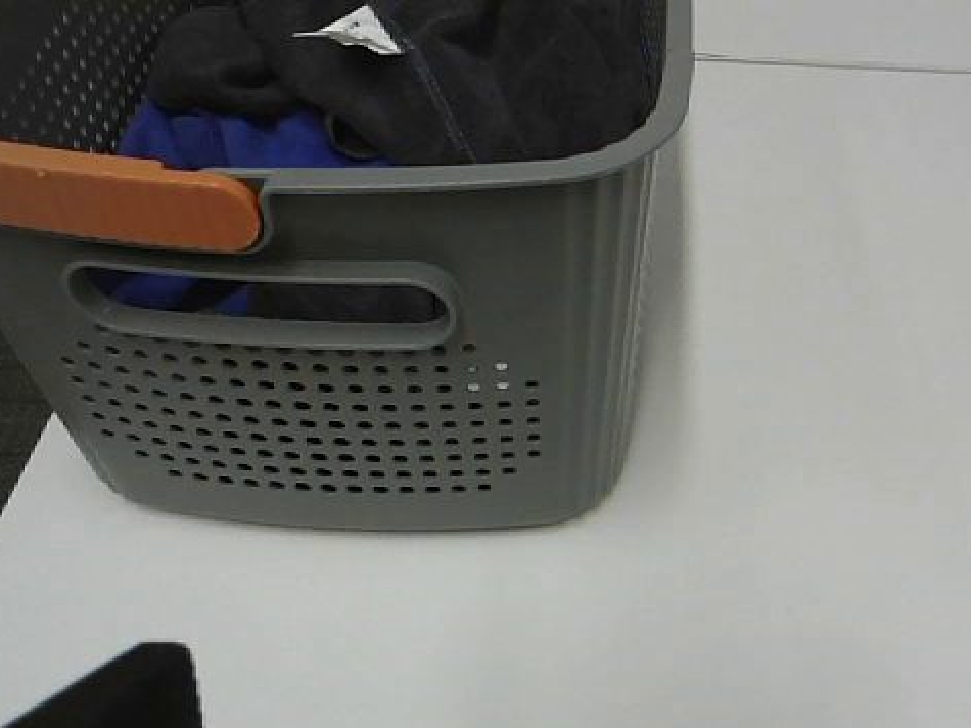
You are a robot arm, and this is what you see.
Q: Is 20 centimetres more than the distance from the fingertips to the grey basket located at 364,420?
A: No.
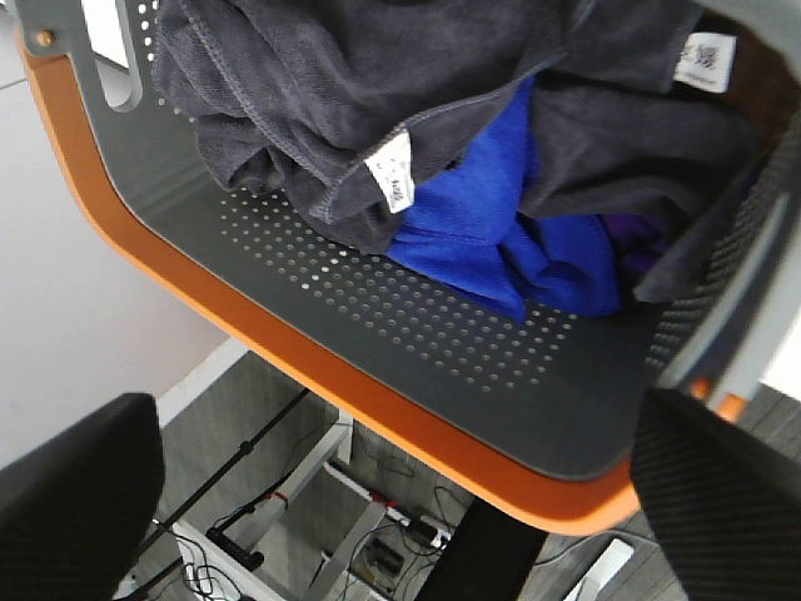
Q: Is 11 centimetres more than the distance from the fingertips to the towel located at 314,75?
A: No.
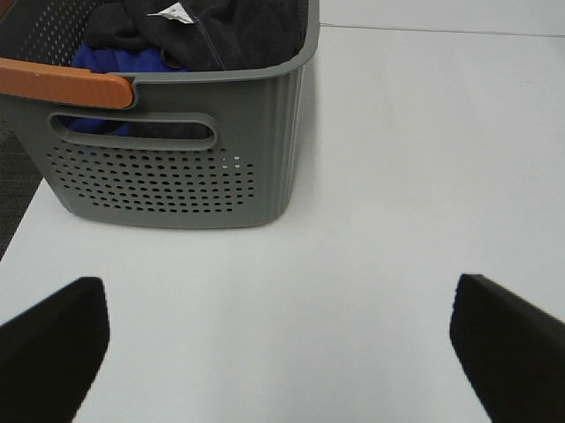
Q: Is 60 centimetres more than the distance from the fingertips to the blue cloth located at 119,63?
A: Yes.
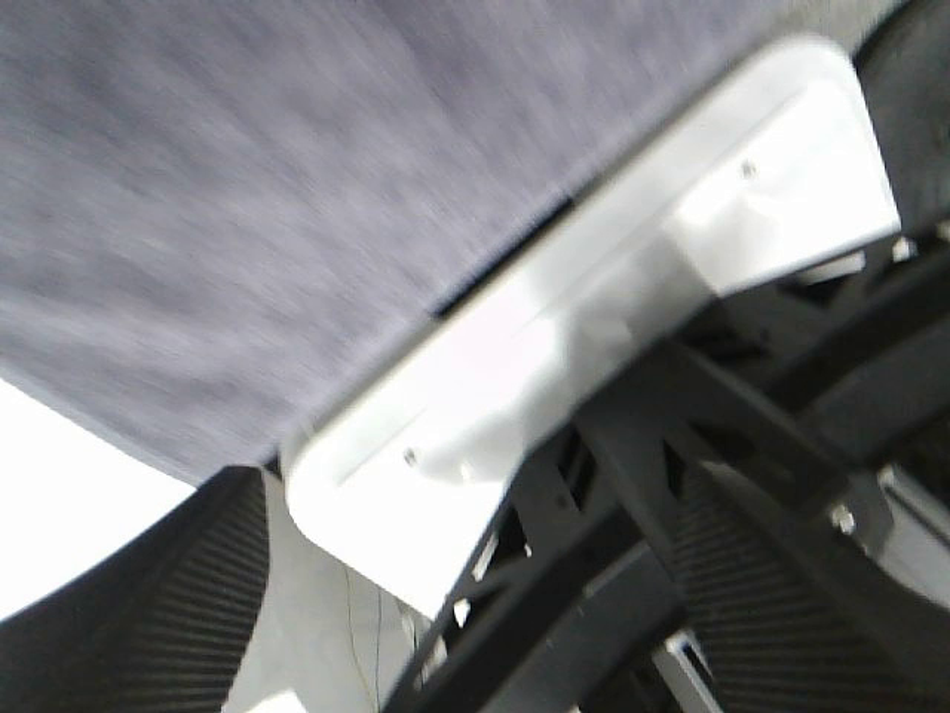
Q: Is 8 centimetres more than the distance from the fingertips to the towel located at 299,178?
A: No.
